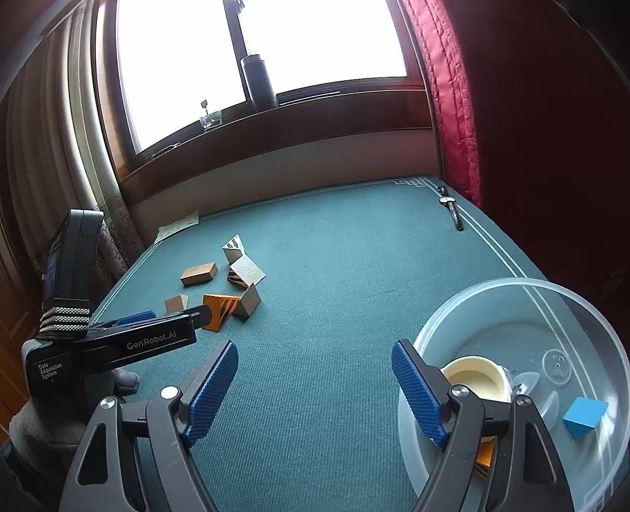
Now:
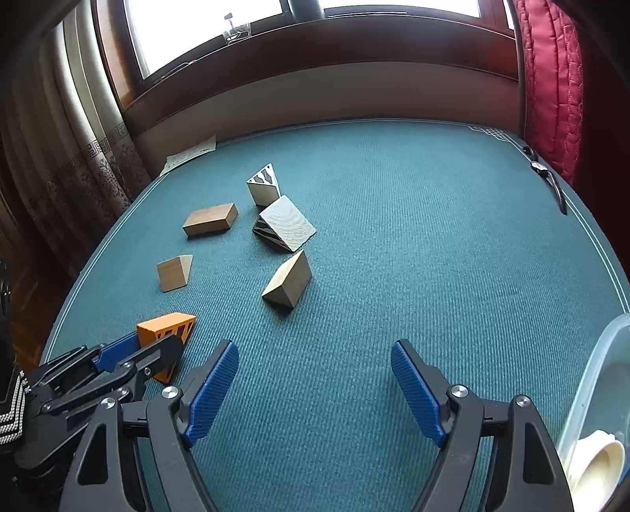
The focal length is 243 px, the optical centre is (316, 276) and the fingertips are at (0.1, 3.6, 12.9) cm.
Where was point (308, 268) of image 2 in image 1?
[258, 294]
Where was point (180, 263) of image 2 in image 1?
[181, 299]
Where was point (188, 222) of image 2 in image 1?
[184, 275]
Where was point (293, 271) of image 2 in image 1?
[247, 294]
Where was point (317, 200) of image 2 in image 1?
[269, 256]
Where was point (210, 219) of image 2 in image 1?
[199, 273]
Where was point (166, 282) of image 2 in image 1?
[171, 311]
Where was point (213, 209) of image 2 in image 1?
[200, 267]
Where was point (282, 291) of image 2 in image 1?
[242, 306]
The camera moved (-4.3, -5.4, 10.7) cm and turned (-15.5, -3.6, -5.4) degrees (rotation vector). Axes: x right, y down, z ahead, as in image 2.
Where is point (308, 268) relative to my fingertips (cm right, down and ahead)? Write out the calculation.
Same point in image 1: (258, 294)
Lens distortion: small
With the camera's turn undone = (258, 294) rotated by (15.5, 3.6, 5.4) degrees = (275, 223)
Shift in y = 223 − 268 = -45 px
Pixels from centre = 223 − 276 = -53 px
Depth = (focal length × move down − pixels from centre × move ahead) ÷ shift = (243 × (-5.4) − (-53) × 10.7) ÷ (-45) = (-1312.2 − (-567.1)) ÷ (-45) = -745.1 ÷ (-45) = 16.6 cm
Right of the camera = (x − centre x) × depth ÷ focal length = (308 − 316) × 16.6 ÷ 243 = -0.5 cm
Down from the camera = (y − centre y) × depth ÷ focal length = (268 − 276) × 16.6 ÷ 243 = -0.5 cm
Offset = (right, down, depth) − fingertips = (-0.5, -0.5, 16.6) − (0.1, 3.6, 12.9) = (-0.6, -4.1, 3.7) cm
Between the fingers? no
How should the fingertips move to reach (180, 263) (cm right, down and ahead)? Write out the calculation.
Same point in image 1: (181, 299)
Lens distortion: too large to triangulate
Depth by eye ≈ 19.3 cm
Right of the camera ≈ -12.2 cm
Down from the camera ≈ -1.2 cm
Offset = (right, down, depth) − fingertips = (-12.2, -1.2, 19.3) − (0.1, 3.6, 12.9) = (-12.3, -4.8, 6.4) cm
Between the fingers? no
